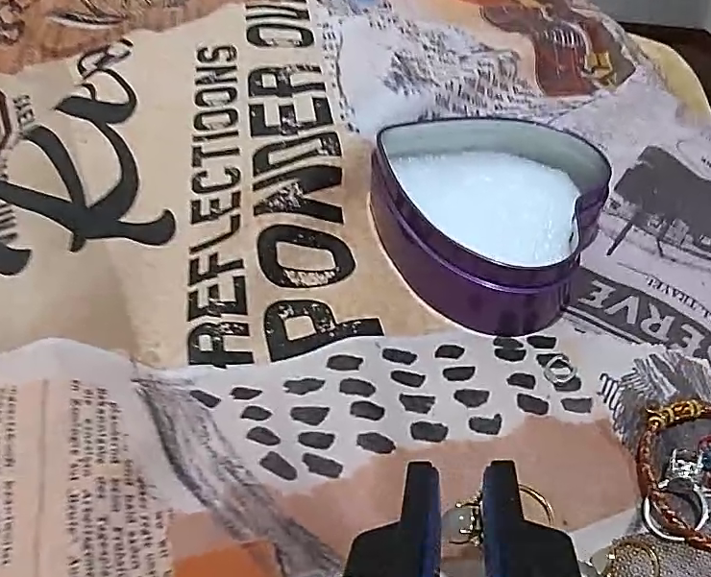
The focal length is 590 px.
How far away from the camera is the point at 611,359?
0.198 metres

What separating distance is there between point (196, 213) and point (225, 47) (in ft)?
0.422

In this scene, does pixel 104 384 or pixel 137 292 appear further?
pixel 137 292

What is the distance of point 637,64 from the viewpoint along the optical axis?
1.347ft

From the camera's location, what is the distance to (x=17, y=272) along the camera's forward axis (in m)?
0.202

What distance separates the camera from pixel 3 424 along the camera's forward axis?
0.143m

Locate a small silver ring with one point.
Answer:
[557,368]

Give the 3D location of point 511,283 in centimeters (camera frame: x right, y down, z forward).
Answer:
(5.3, -0.2, 19.7)

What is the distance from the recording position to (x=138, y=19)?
43.7cm

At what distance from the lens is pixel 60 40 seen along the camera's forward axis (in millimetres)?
405

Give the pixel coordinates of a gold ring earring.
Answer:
[528, 504]

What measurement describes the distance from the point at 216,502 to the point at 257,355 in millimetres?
64

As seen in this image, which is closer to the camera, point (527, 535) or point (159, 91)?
point (527, 535)

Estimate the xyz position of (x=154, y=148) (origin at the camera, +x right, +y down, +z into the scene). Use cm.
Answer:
(-9.9, -6.8, 26.9)

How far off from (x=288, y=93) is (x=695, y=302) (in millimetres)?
224

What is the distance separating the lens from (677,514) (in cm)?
15.4

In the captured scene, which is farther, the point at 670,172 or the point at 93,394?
the point at 670,172

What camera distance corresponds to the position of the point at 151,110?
0.284 metres

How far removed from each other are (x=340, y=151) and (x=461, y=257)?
0.300 feet

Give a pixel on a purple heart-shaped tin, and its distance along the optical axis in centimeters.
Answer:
(488, 233), 21.6 centimeters
